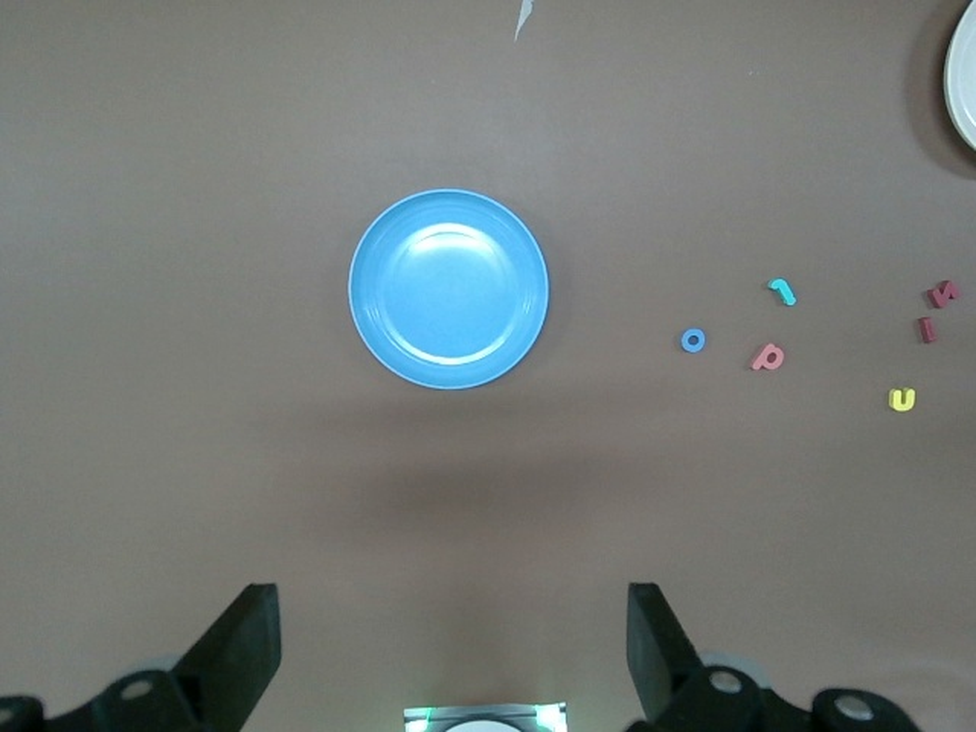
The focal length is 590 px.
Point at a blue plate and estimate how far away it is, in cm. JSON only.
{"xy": [449, 281], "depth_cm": 60.2}
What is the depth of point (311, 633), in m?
0.680
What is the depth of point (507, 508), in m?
0.654
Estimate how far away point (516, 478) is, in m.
0.648
